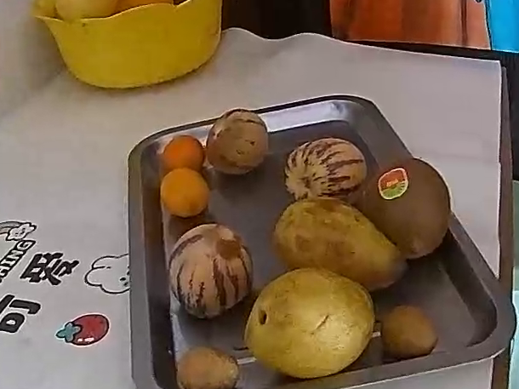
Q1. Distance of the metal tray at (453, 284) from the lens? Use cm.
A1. 35

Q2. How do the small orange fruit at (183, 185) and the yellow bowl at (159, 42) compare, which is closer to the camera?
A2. small orange fruit

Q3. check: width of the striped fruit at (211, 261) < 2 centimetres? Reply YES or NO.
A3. NO

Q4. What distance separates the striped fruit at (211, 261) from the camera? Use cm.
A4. 34

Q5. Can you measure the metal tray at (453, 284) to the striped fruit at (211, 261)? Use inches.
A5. 6

